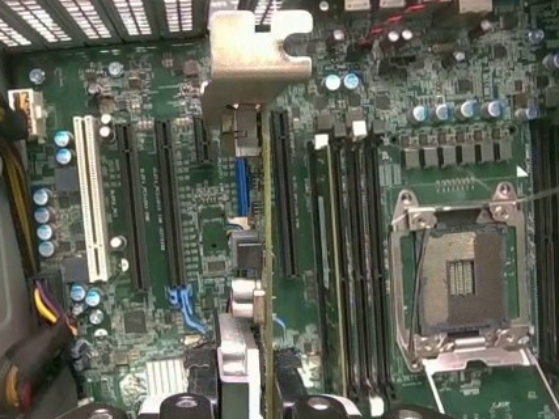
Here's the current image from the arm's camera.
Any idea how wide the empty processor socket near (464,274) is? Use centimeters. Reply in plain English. From the image, the width of the empty processor socket near (464,274) is estimated at 7.6 cm.
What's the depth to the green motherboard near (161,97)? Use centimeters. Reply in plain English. The camera is separated from the green motherboard near (161,97) by 27.7 cm.
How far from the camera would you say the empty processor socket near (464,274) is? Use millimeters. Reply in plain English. The estimated depth of the empty processor socket near (464,274) from the camera is 286 mm.
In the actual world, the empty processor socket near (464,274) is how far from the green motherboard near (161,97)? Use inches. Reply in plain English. The vector from the empty processor socket near (464,274) to the green motherboard near (161,97) has a length of 7.6 in.
